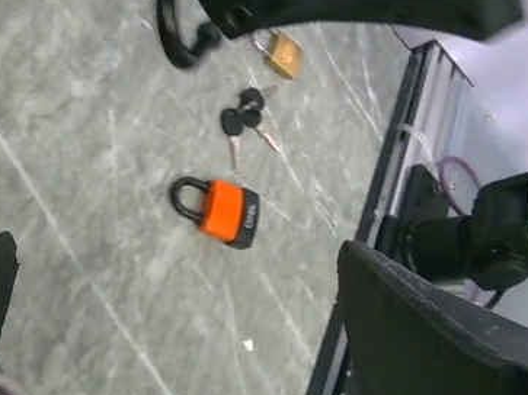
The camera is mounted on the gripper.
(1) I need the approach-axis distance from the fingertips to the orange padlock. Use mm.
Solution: That'd be 177 mm.
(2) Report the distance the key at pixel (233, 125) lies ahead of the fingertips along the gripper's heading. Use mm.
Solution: Something like 260 mm.
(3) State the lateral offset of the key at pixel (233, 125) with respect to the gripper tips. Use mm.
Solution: About 33 mm to the right.
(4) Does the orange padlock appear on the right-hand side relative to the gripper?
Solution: Yes.
